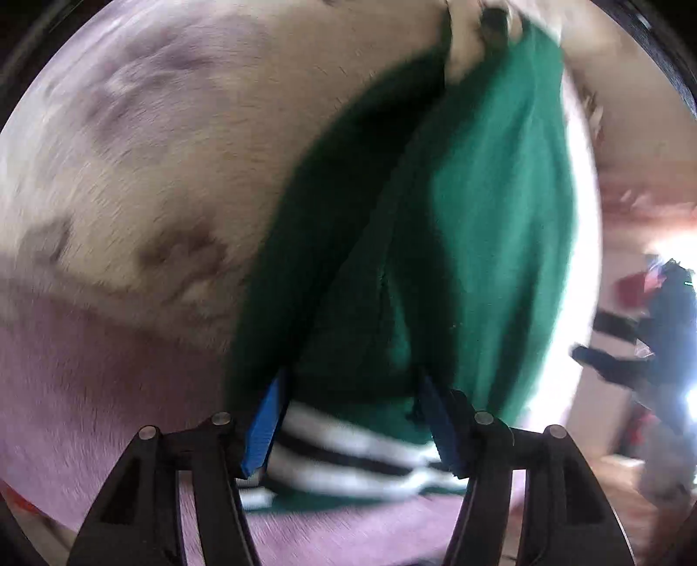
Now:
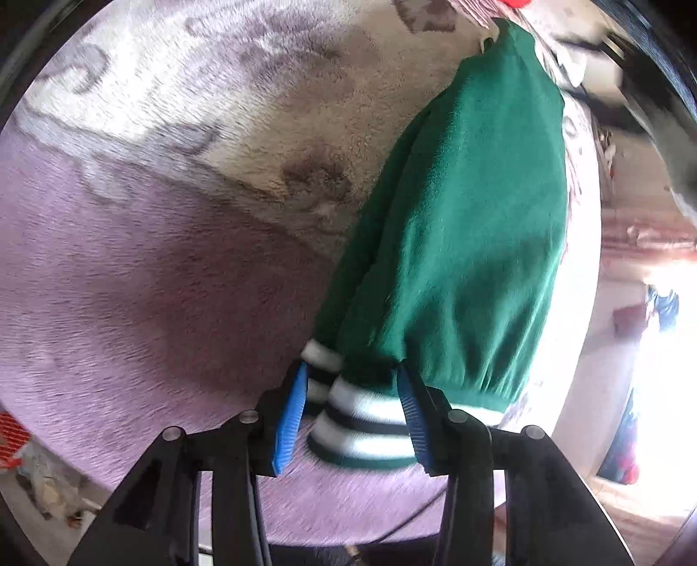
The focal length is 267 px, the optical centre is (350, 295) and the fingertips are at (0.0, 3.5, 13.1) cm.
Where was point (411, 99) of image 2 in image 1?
[319, 91]
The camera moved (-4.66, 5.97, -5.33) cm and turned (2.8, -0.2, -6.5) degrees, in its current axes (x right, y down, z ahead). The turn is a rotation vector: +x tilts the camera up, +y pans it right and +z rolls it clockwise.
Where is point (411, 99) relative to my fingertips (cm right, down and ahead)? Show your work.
In image 1: (319, 91)
Lens distortion: too large to triangulate
Depth ~ 16.1 cm
Right of the camera ~ 4.8 cm
Down from the camera ~ -15.2 cm
From the fingertips = (right, down, depth) - fingertips = (4.8, -15.2, 16.1) - (0.0, 3.5, 13.1) = (4.8, -18.7, 3.0) cm
Between the fingers? no
